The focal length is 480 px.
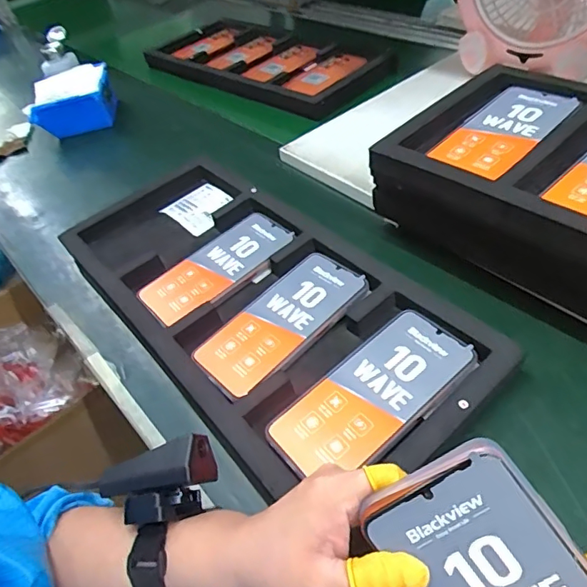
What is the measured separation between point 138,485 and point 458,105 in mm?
463

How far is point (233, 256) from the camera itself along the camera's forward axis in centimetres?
53.8

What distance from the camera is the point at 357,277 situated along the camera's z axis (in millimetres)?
477

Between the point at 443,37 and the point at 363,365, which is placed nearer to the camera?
the point at 363,365

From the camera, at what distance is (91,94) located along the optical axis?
0.792m

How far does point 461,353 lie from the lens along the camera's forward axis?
1.310 feet

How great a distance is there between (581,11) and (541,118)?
0.381 m

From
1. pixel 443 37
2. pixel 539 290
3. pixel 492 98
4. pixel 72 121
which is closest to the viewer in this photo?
pixel 539 290

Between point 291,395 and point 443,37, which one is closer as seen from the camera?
point 291,395

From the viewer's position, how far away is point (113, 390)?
1.535 feet

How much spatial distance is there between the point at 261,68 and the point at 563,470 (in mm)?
832

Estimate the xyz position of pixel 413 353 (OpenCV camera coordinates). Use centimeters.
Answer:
(10.2, 5.0, 40.9)

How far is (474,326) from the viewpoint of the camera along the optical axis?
413 mm

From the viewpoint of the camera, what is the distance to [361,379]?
40.2 centimetres

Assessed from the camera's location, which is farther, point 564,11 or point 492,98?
point 564,11

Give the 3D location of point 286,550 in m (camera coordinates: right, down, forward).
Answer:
(-0.003, 0.130, 0.244)

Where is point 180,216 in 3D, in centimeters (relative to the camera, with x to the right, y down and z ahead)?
(-14.6, -9.9, 62.2)

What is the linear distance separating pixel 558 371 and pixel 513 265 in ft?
0.316

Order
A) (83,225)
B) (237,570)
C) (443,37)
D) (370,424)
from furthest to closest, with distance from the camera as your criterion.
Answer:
(443,37) > (83,225) > (370,424) > (237,570)

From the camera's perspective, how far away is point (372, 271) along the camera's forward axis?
18.59 inches

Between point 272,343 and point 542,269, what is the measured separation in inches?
9.43

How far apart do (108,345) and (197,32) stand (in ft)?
2.735

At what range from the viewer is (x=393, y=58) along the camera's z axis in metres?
0.845
